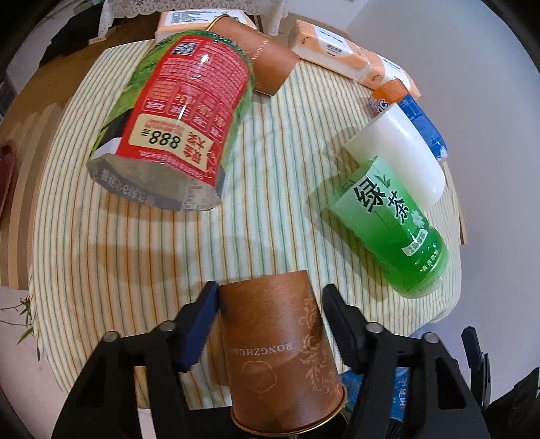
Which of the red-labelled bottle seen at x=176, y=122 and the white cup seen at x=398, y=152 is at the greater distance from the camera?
The white cup
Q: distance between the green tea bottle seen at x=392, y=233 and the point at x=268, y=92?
16.2 centimetres
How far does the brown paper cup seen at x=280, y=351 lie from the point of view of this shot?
8.2 centimetres
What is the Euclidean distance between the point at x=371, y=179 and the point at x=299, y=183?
6.5 centimetres
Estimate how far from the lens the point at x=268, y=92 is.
16.4 centimetres
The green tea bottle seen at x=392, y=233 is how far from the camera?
13.1 centimetres
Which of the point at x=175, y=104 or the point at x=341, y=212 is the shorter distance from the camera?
The point at x=175, y=104
